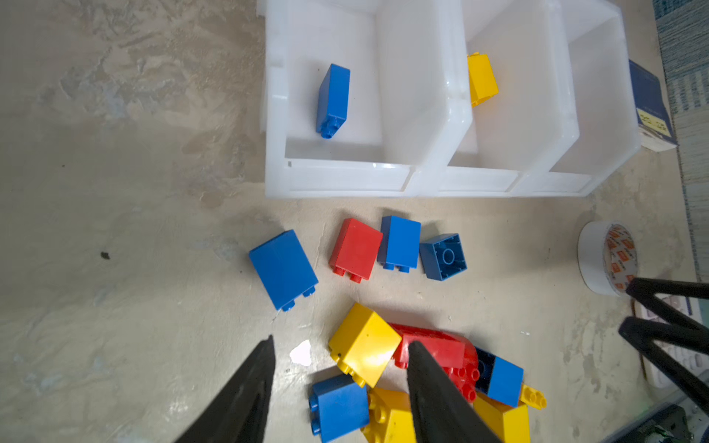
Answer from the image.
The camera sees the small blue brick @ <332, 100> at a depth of 181 mm.
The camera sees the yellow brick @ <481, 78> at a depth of 240 mm.
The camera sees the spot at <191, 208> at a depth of 174 mm.
